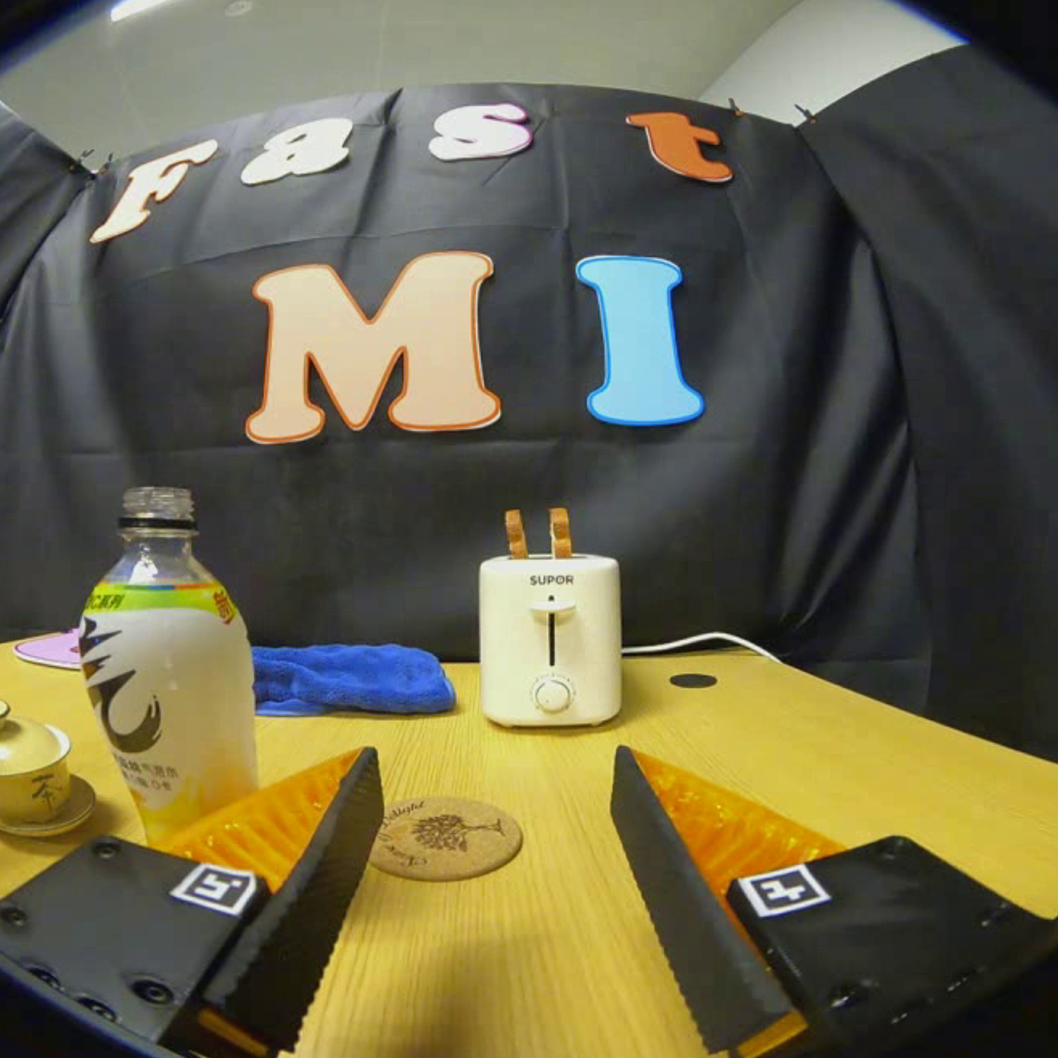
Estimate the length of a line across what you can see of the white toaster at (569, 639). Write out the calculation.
True span ≈ 13.1 cm
Edges: (479, 639), (619, 639)
Span in pixels = 619 - 479 = 140 px
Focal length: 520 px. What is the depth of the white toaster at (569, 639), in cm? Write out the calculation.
Depth = focal length × true span / span in pixels = 520 × 13.1 / 140 = 48.7 cm
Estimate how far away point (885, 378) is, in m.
0.72
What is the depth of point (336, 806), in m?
0.11
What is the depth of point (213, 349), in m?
0.74
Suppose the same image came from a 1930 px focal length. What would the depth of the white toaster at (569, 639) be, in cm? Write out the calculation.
Depth = focal length × true span / span in pixels = 1930 × 13.1 / 140 = 180.6 cm
